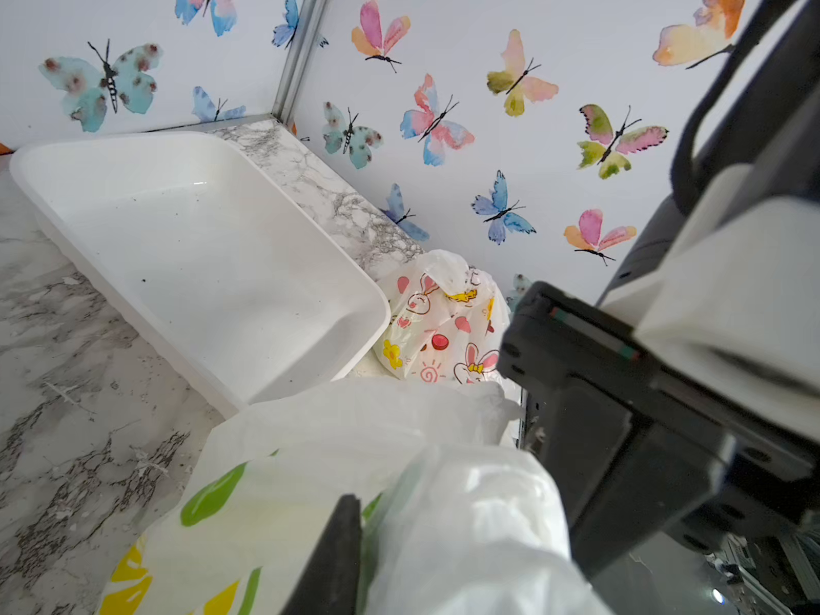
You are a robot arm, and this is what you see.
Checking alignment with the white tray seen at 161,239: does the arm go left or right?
Relative to the gripper, the white tray seen at 161,239 is on the left.
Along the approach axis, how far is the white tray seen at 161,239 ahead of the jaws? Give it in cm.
Looking down the gripper's axis, the fingertips are behind the white tray seen at 161,239 by 34.6 centimetres.
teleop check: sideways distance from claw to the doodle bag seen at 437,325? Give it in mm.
The lateral move that lines the hand up with the doodle bag seen at 437,325 is 65 millimetres right.
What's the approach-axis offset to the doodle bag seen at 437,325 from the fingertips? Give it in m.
Along the gripper's pointing direction, the doodle bag seen at 437,325 lies ahead of the fingertips by 0.362 metres.
